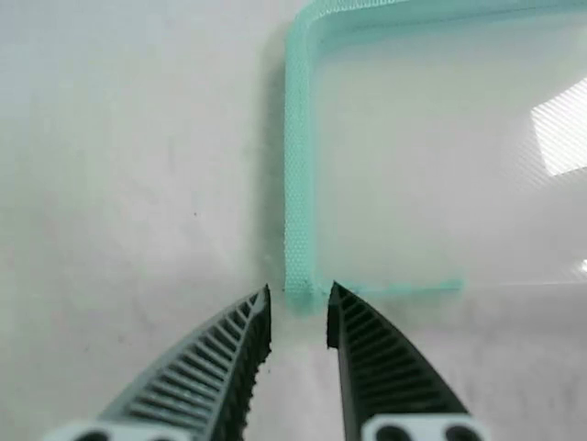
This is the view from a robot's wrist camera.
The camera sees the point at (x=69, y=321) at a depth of 174 millimetres.
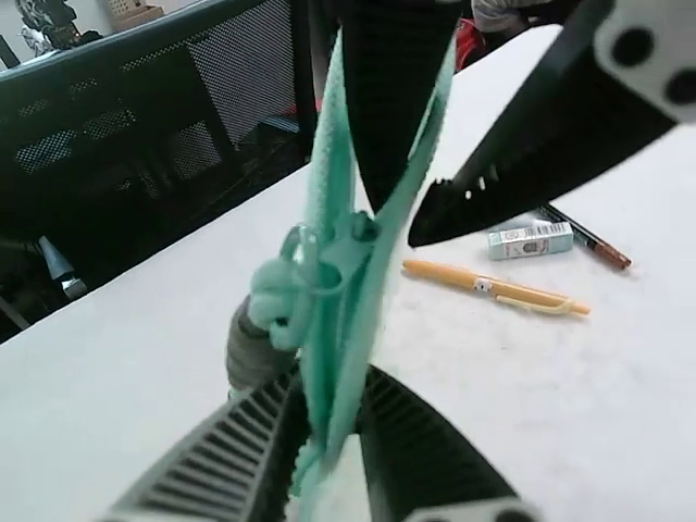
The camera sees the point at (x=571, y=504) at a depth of 227 millimetres.
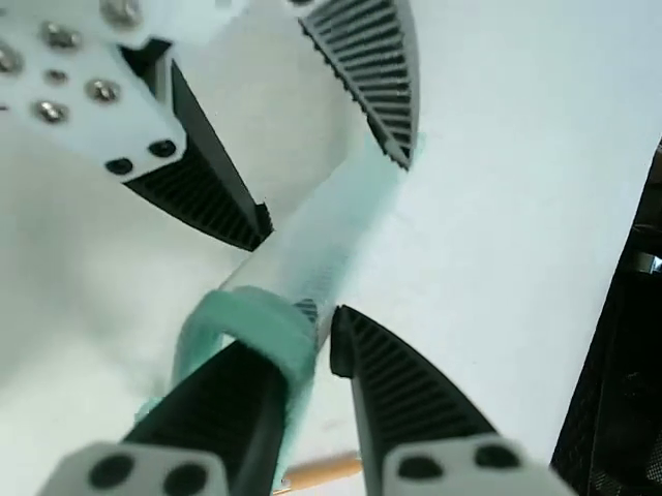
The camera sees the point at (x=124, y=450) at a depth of 75 millimetres.
